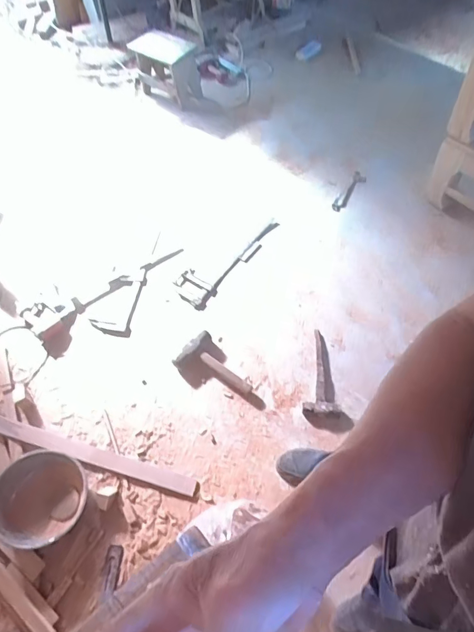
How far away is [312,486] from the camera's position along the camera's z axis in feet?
0.919

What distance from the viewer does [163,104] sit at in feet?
7.925

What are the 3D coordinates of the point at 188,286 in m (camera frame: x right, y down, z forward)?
(-0.203, -0.122, 1.744)

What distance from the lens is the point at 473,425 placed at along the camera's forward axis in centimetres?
29.8

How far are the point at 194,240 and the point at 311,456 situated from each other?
3.401ft

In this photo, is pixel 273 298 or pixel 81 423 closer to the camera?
pixel 81 423

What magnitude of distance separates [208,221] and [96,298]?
629 millimetres

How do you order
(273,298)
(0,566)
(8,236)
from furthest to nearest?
(8,236)
(273,298)
(0,566)

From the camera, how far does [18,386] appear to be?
5.062 feet

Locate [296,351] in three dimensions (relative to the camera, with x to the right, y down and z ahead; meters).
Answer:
(0.226, 0.134, 1.581)

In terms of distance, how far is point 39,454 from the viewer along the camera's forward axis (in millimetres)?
1357

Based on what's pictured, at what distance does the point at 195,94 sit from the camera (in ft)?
7.935

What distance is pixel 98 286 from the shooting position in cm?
176.8

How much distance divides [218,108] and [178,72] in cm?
28.9

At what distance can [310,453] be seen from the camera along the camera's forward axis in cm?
133.8

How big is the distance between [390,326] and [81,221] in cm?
153.8

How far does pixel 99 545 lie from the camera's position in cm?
125.0

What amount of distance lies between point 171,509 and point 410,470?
1.172m

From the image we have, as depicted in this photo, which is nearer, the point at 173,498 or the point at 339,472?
the point at 339,472

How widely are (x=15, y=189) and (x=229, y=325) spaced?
4.575 feet

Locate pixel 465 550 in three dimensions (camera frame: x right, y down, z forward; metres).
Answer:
(0.173, 0.177, 0.316)

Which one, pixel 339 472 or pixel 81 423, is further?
pixel 81 423

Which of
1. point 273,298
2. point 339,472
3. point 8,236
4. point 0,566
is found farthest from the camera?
point 8,236
